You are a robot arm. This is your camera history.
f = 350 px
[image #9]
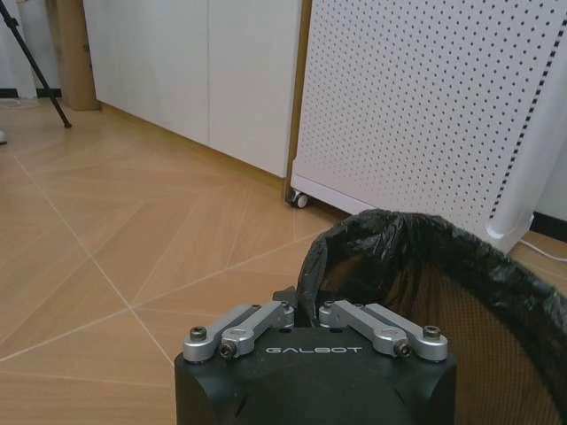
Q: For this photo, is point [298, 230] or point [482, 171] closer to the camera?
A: Point [482, 171] is closest.
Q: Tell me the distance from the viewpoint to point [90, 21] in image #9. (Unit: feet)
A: Close to 5.9 ft.
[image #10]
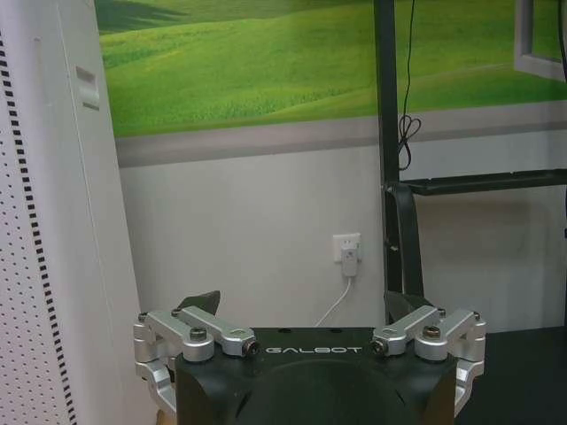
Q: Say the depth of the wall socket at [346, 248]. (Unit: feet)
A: Close to 3.4 ft.
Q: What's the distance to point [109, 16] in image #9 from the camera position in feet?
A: It's 5.3 ft away.
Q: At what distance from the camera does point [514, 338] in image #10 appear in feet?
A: Estimated at 3.4 ft.
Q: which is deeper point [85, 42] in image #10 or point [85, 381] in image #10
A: I'd go with point [85, 42] in image #10.
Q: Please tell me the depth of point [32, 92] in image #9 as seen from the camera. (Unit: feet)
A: Approximately 7.6 ft.
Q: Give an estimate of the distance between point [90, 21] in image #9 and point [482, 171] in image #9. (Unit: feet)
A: Looks like 6.7 ft.
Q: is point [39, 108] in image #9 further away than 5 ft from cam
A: yes
